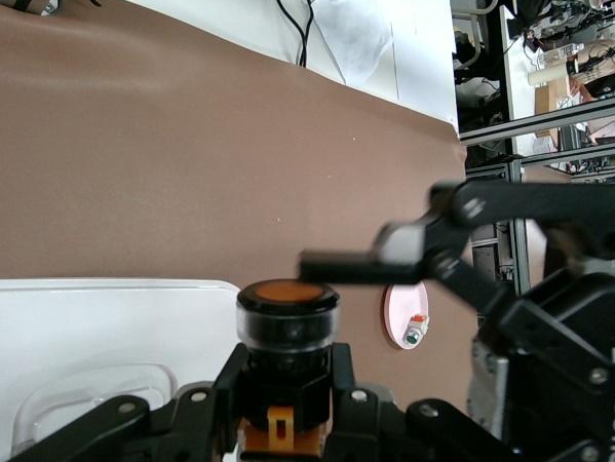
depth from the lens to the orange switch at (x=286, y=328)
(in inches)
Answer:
5.1 in.
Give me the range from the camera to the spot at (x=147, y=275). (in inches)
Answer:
20.0 in.
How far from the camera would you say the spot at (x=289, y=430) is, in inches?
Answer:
5.1 in.
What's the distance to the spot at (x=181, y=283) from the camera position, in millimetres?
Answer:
386 mm.
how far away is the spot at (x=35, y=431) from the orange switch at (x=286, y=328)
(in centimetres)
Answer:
27.5 cm.
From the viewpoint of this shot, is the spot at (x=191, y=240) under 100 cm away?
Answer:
Yes.
